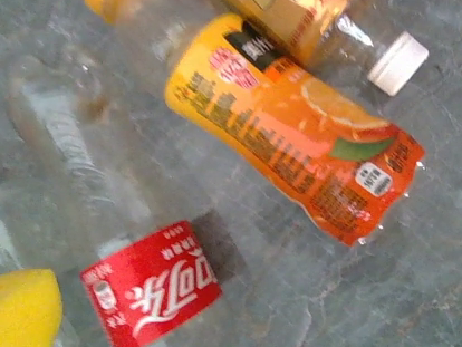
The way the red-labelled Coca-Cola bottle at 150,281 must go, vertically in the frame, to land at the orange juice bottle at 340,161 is up.
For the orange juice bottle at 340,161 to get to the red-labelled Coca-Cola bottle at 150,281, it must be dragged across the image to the left.
